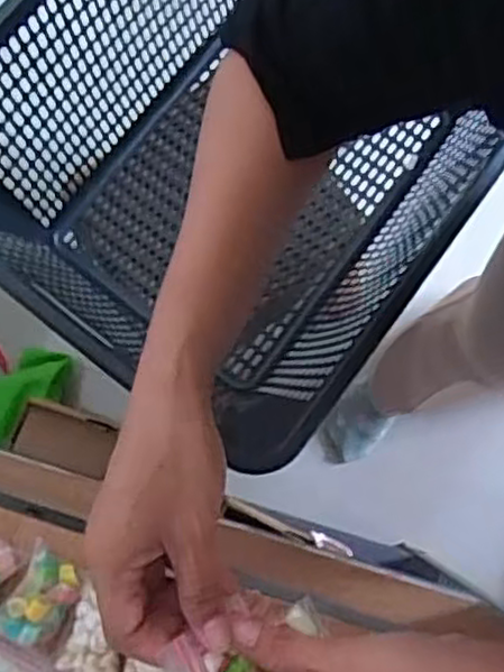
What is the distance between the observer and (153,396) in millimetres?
377

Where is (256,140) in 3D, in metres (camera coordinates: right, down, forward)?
(0.002, -0.105, 0.411)

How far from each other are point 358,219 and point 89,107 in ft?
1.07

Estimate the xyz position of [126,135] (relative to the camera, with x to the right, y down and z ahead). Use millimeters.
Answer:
(-148, -237, 897)

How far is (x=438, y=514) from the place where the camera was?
1.30m

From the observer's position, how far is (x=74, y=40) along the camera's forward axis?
2.349ft

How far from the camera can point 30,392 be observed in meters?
1.18

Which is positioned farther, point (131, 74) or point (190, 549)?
point (131, 74)

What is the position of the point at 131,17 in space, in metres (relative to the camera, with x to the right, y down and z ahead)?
(-0.125, -0.331, 0.774)

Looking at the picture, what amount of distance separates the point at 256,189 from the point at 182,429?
0.427 ft

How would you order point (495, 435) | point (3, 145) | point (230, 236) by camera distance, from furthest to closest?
point (495, 435)
point (3, 145)
point (230, 236)

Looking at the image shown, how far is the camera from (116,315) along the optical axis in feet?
2.81

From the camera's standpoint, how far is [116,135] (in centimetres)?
88.7

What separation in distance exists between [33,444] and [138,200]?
1.242 feet

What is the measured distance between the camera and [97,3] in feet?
2.33

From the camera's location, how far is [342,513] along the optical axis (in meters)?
1.28

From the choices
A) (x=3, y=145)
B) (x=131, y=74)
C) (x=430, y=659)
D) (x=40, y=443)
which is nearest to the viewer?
(x=430, y=659)

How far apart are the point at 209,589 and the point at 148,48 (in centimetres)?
63.3

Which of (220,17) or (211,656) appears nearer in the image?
(211,656)

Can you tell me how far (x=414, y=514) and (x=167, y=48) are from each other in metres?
0.82

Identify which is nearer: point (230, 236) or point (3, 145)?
point (230, 236)

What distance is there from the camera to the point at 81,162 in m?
0.86

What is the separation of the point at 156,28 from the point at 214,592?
2.083ft
